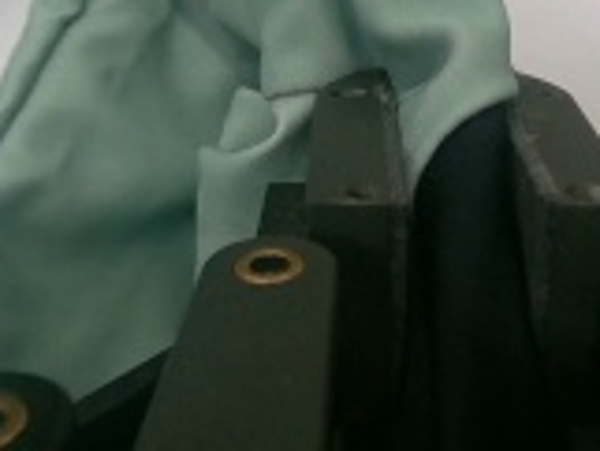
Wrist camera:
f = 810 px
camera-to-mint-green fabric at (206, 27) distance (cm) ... 15.1
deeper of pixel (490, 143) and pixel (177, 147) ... pixel (177, 147)
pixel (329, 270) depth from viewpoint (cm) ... 7.6
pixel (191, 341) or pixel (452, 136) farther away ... pixel (452, 136)
